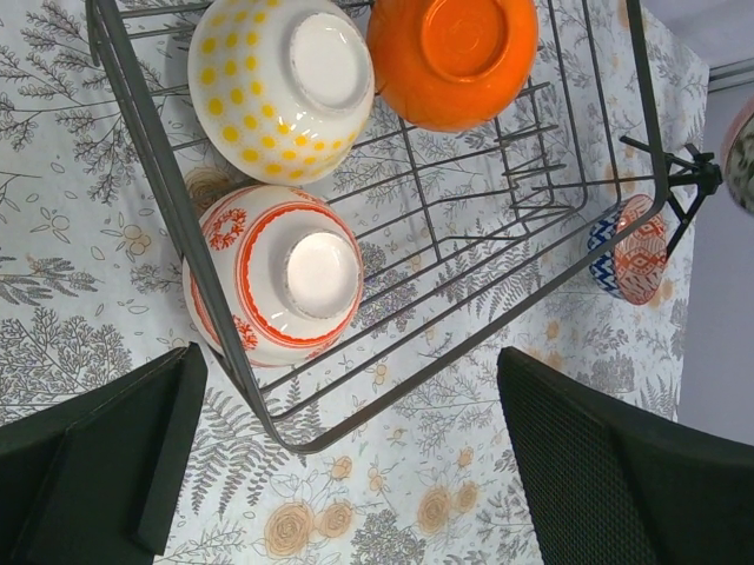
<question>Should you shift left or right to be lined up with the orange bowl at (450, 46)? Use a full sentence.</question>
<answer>With the gripper as reference, the orange bowl at (450, 46) sits to the right.</answer>
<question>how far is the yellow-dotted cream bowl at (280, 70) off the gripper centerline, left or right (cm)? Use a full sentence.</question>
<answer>With respect to the gripper tips, the lateral displacement of the yellow-dotted cream bowl at (280, 70) is 3.7 cm left.</answer>
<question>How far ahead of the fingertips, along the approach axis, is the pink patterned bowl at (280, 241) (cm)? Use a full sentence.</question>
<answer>The forward distance from the fingertips along the gripper's axis to the pink patterned bowl at (280, 241) is 10.9 cm.</answer>
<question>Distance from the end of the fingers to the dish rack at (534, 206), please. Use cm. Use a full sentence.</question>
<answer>From the end effector fingertips to the dish rack at (534, 206) it is 42.1 cm.</answer>
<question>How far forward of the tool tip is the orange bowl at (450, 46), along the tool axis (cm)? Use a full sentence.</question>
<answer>Only counting the approach direction, the orange bowl at (450, 46) is forward of the fingertip plane by 23.1 cm.</answer>
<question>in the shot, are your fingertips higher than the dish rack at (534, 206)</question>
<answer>No.</answer>
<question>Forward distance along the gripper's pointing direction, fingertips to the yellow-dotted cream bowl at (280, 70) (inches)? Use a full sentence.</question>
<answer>The approach-axis offset between the TCP and the yellow-dotted cream bowl at (280, 70) is 6.9 in.</answer>
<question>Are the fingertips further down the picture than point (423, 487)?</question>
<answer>No.</answer>
